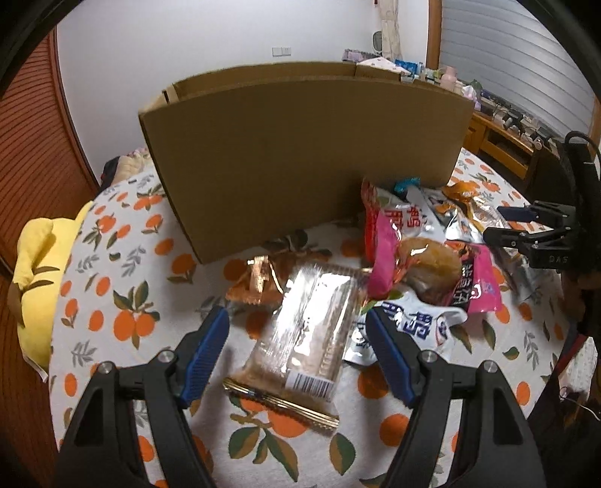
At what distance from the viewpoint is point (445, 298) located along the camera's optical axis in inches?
5.26

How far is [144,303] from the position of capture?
0.487 feet

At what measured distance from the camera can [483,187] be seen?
0.847ft

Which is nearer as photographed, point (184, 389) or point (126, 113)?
point (184, 389)

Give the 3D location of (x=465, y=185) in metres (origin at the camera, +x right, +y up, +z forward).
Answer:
(0.211, 0.081, 0.227)

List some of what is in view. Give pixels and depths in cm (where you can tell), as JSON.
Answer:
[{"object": "white-blue packet", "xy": [406, 327]}, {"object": "red packet", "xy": [383, 222], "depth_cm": 15.6}, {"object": "orange-print tablecloth", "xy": [124, 300], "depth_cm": 14.8}, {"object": "pink packet", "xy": [432, 270], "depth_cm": 13.0}, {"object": "clear-wrapped pastry pack", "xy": [304, 338]}, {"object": "tall cardboard box", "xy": [301, 158], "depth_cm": 14.0}]

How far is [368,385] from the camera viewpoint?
0.11 m

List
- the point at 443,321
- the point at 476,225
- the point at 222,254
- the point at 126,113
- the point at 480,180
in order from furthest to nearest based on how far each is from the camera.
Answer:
1. the point at 126,113
2. the point at 480,180
3. the point at 476,225
4. the point at 222,254
5. the point at 443,321

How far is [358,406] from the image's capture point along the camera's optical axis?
105 millimetres

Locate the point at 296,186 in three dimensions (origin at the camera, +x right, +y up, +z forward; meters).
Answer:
(-0.001, 0.044, 0.157)

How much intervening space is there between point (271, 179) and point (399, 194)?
0.12 meters

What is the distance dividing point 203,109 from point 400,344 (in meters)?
0.14

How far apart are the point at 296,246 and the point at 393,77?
0.29 meters

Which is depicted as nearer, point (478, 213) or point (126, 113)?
point (478, 213)

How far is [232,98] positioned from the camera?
0.307 ft

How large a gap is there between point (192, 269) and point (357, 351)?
5.35 inches

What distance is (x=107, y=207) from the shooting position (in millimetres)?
240

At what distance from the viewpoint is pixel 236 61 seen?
139.4 centimetres
